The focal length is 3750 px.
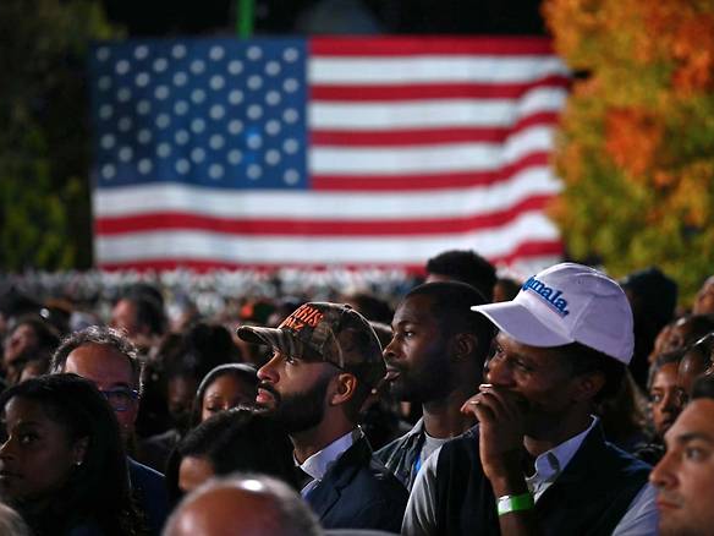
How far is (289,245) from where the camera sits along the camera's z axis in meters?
54.4

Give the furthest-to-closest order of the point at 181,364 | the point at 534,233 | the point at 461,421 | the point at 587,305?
the point at 534,233 → the point at 181,364 → the point at 461,421 → the point at 587,305

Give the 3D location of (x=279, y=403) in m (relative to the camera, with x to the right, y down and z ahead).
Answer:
(-0.24, 0.41, 11.47)

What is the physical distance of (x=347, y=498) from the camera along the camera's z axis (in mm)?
11102

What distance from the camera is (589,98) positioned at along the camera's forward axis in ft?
186

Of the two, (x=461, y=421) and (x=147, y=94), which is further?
(x=147, y=94)

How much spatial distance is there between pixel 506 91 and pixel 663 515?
146ft

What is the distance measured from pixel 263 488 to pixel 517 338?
12.6 ft

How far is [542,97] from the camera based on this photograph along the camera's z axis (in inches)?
2067

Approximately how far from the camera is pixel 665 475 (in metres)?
8.51

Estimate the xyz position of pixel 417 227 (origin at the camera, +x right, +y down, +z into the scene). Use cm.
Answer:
(84, -57, 5234)

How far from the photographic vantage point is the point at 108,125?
56.2m

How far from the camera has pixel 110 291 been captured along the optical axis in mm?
57131

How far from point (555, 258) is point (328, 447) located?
143 feet

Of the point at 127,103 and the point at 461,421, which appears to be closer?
the point at 461,421

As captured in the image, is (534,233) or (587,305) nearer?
(587,305)

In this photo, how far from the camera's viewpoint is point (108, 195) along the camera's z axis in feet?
179

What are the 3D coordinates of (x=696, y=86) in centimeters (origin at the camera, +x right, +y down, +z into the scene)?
(366, -196, 4043)

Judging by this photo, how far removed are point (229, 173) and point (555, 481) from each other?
151ft

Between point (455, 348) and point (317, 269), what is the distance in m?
42.9

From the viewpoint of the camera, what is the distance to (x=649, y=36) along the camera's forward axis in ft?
139

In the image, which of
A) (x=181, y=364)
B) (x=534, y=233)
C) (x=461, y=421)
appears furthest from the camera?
(x=534, y=233)

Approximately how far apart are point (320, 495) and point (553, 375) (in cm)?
99
